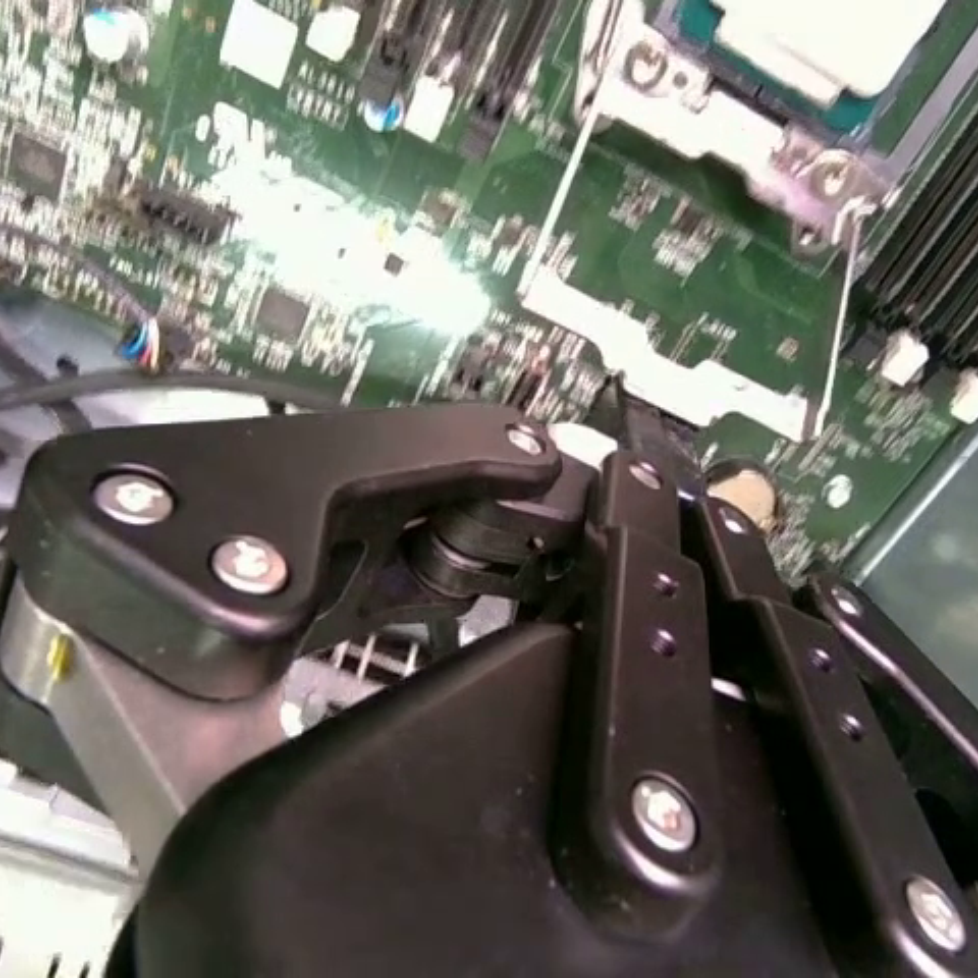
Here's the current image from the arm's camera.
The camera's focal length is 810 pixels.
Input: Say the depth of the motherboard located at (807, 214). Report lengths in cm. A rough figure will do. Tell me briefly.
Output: The motherboard located at (807, 214) has a depth from the camera of 18 cm.
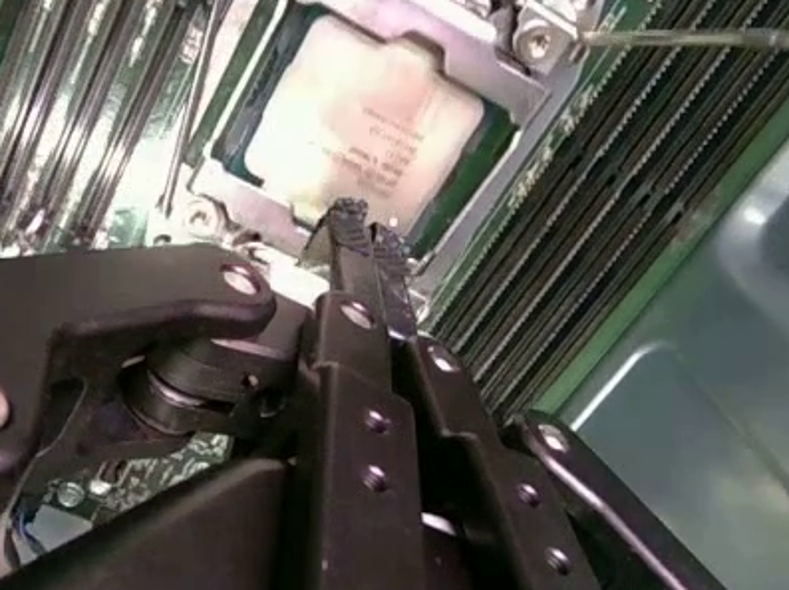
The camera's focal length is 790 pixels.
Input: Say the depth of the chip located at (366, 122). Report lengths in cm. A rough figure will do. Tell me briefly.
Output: The chip located at (366, 122) has a depth from the camera of 17 cm.
